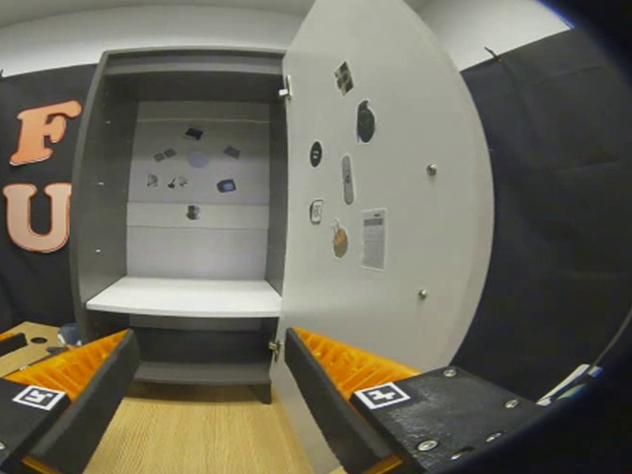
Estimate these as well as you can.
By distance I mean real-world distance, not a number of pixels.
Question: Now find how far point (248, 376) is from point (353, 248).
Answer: 44.3 cm

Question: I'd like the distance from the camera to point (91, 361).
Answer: 8.4 cm

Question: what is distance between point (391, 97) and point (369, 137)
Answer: 5.7 cm

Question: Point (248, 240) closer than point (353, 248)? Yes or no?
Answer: No

